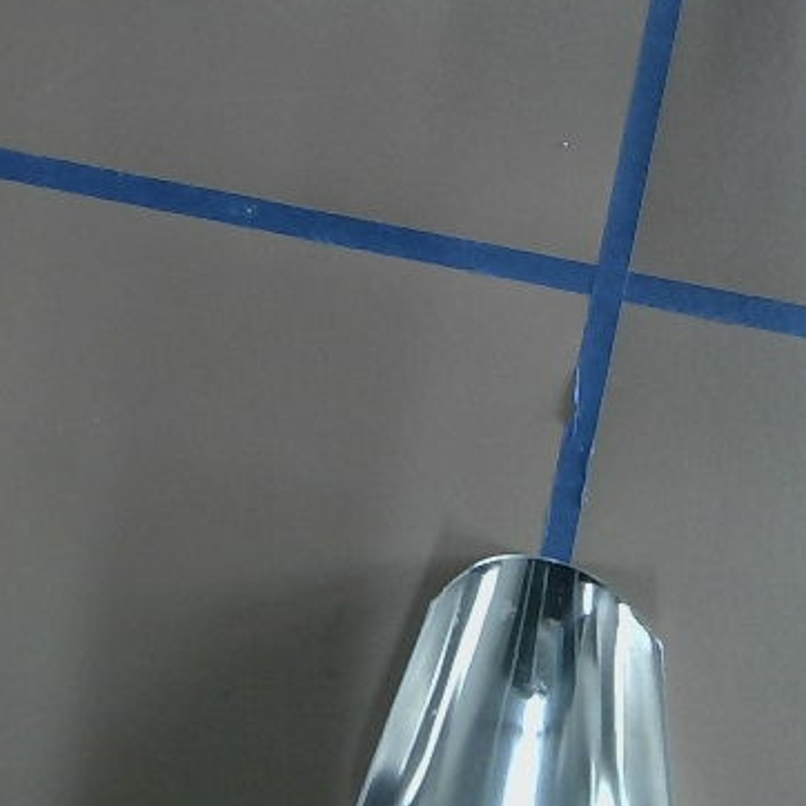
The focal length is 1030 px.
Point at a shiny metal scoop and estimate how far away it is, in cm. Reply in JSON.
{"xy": [531, 706], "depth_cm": 30.6}
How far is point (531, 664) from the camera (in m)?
0.31
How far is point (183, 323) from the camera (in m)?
0.33
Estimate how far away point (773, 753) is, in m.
0.32
